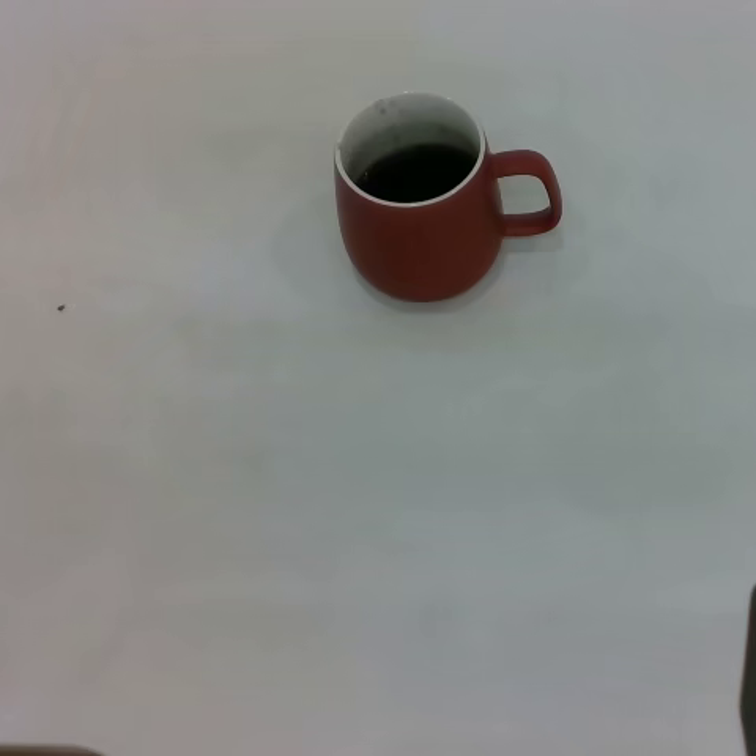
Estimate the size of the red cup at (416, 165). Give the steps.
True span ≈ 11.0 cm
Edges: (372, 104), (489, 266)
Span in the image = √((489 − 372)² + (266 − 104)²) = 200 px
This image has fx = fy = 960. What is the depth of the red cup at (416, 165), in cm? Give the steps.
Distance from the camera = focal length × true span / span in the image = 960 × 11.0 / 200 = 52.8 cm
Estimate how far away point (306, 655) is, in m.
0.467
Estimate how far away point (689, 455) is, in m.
0.513
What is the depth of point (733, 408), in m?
0.526
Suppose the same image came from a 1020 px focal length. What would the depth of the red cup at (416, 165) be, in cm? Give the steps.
Distance from the camera = focal length × true span / span in the image = 1020 × 11.0 / 200 = 56.1 cm
